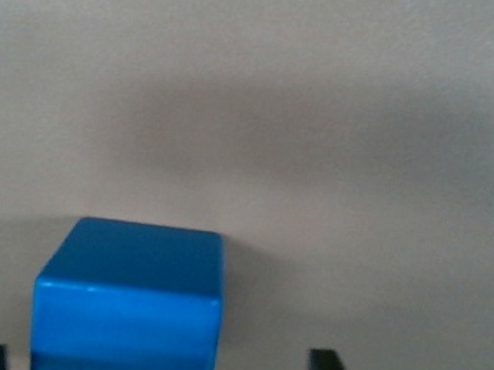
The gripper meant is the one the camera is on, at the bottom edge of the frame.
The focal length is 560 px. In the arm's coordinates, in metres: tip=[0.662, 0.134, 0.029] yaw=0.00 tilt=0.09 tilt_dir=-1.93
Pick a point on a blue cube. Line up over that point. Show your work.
Blue cube: at (123, 334)
Spot straight below the gripper: (163, 366)
Offset right in the image: about -0.008 m
Offset up in the image: about 0.021 m
Image right, in the arm's axes = (cos(yaw), sin(yaw)) = (cos(0.00), sin(0.00)) = (1.000, 0.000)
Image up, in the arm's axes = (-sin(yaw), cos(yaw)) = (0.000, 1.000)
Move = offset right * image right + offset up * image up = -0.008 * (1.000, 0.000) + 0.021 * (0.000, 1.000) = (-0.008, 0.021) m
Goal = tip + move = (0.662, 0.134) + (-0.008, 0.021) = (0.654, 0.155) m
Distance to move = sqrt((-0.008)^2 + 0.021^2) = 0.022 m
Lined up before moving (within 0.02 m)? 0.022 >= 0.02, so no
